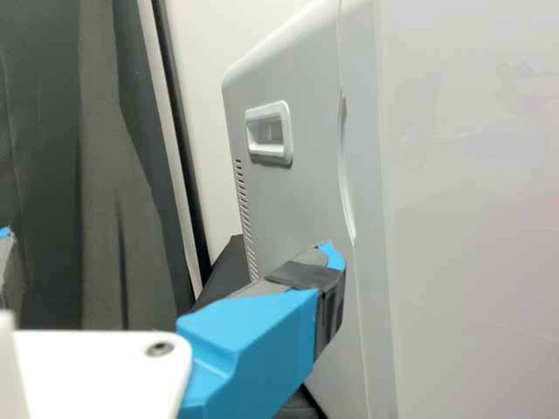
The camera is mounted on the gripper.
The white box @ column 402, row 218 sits 8.8 inches from the camera.
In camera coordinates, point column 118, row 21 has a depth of 36.6 inches.
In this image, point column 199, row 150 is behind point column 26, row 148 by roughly 21.1 inches.
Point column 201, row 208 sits 58.0 inches from the camera.
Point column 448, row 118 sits 8.4 inches from the camera.
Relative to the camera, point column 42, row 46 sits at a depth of 33.7 inches.
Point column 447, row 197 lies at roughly 8.8 inches from the camera.
